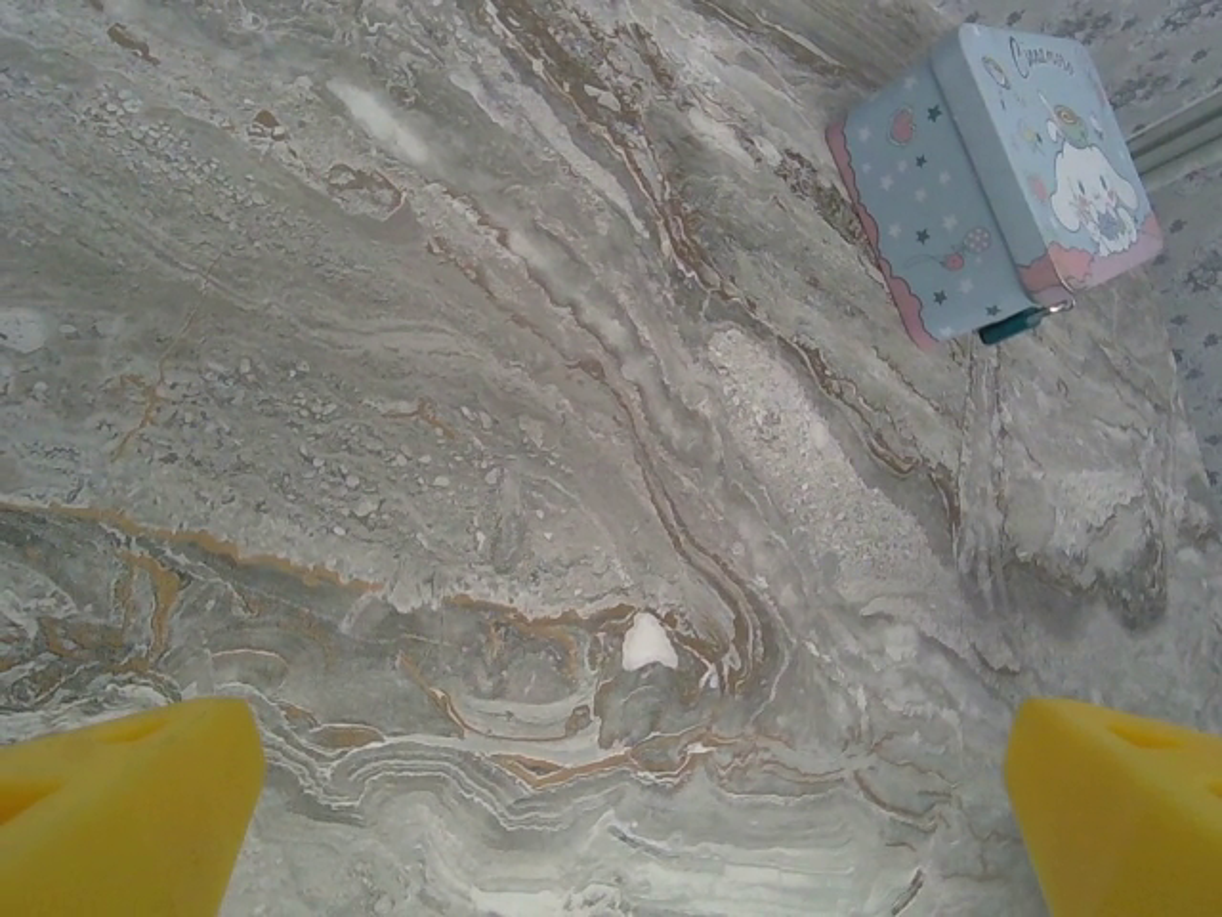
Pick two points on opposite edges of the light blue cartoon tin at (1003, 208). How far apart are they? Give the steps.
Real size ≈ 12.8 cm
Endpoints: (936, 46), (1047, 312)
Size in the image = √((1047 − 936)² + (312 − 46)²) = 288 px
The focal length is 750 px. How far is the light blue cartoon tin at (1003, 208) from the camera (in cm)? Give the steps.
Depth = focal length × real size ÷ size in the image = 750 × 12.8 ÷ 288 = 33.3 cm
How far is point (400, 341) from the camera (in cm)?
21.1
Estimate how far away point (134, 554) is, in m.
0.161
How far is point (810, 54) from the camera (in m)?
0.390
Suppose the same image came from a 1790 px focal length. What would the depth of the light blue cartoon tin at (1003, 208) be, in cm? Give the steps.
Depth = focal length × real size ÷ size in the image = 1790 × 12.8 ÷ 288 = 79.6 cm
